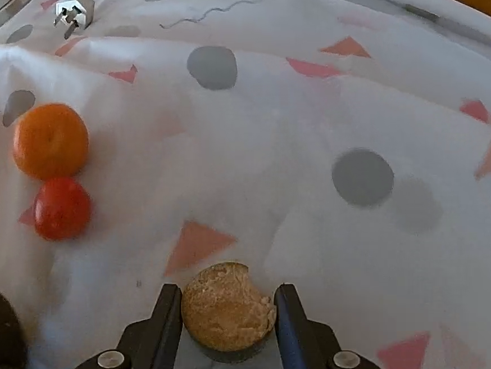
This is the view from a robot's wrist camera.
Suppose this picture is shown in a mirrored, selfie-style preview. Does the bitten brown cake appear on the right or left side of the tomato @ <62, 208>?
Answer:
Left.
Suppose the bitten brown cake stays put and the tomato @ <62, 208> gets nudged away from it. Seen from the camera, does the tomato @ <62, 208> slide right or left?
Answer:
Left.
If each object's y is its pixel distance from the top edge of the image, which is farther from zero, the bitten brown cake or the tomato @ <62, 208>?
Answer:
The bitten brown cake.
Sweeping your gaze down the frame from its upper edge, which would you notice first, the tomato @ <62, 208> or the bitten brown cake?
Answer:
The tomato.
